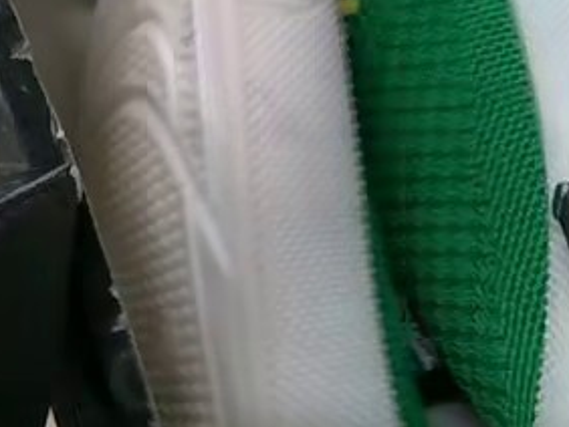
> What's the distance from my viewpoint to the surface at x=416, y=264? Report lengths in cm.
11.4 cm
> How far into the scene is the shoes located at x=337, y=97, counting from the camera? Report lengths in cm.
10.3 cm
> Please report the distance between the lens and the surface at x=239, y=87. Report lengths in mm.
100 mm
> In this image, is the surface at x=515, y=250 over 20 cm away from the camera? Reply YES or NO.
NO
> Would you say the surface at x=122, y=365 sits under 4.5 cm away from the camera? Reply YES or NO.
NO
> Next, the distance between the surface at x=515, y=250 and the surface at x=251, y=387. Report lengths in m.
0.040 m
